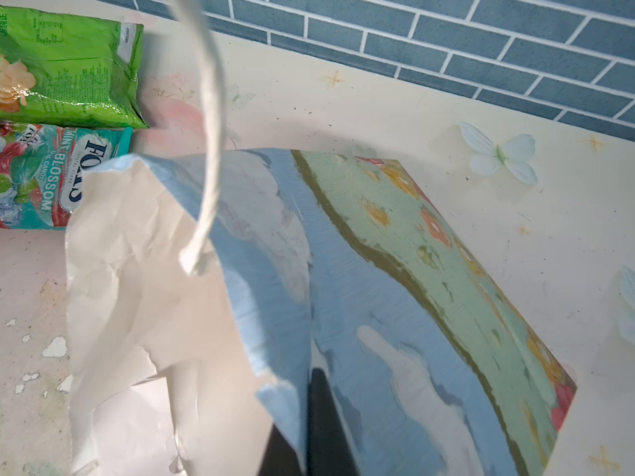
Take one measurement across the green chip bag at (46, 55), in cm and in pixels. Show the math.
Physical size: about 13.1 cm
Edge pixels: (36, 122), (53, 13)
Size in pixels = sqrt((53 - 36)^2 + (122 - 13)^2) = 110 px
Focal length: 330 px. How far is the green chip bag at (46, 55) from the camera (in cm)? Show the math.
Depth = focal length * physical size / size in pixels = 330 * 13.1 / 110 = 39.3 cm
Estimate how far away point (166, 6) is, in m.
0.55
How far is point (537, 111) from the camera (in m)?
0.50
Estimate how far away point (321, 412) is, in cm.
7.1
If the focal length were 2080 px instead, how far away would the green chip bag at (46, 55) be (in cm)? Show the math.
Depth = focal length * physical size / size in pixels = 2080 * 13.1 / 110 = 247.7 cm
